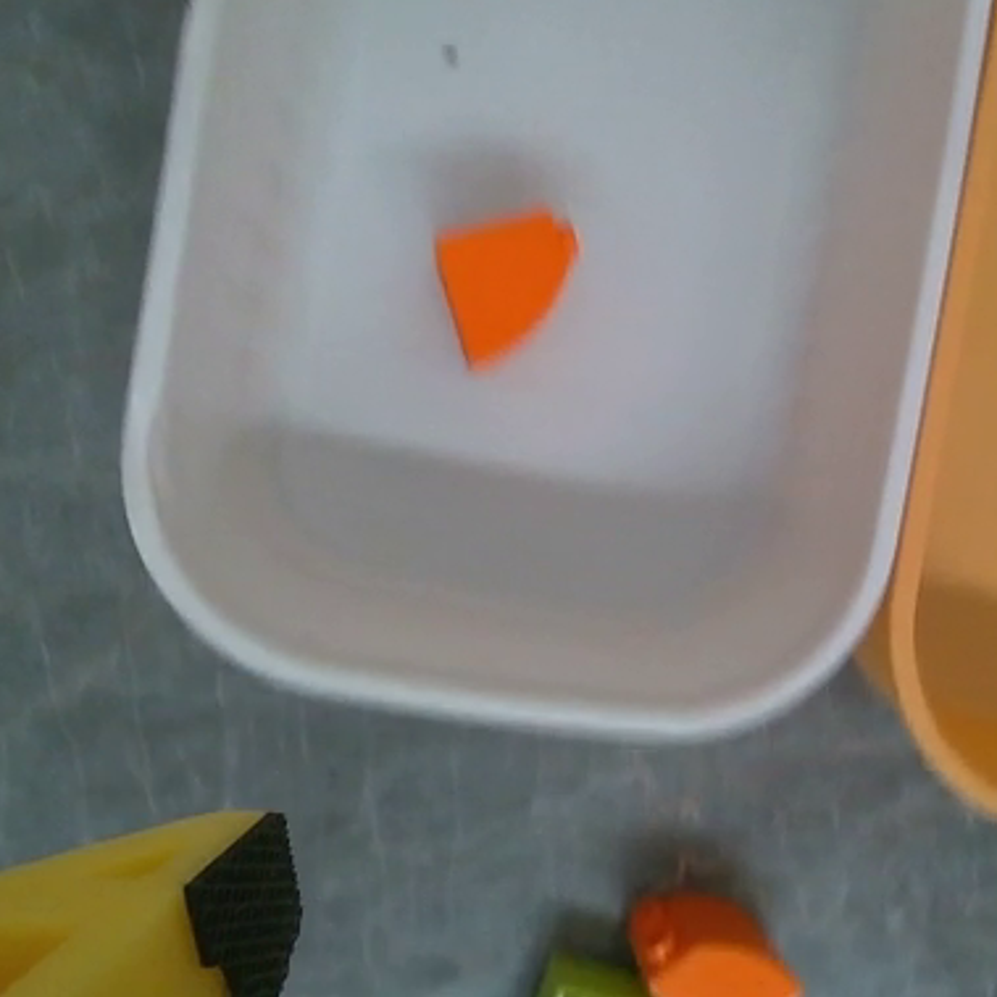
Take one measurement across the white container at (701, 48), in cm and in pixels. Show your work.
Physical size ≈ 16.3 cm
Opposite edges: (162, 196), (934, 312)
Size in pixels = √((934 − 162)² + (312 − 196)²) = 781 px
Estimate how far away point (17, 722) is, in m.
0.258
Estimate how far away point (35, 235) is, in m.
0.256
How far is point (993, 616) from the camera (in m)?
0.303
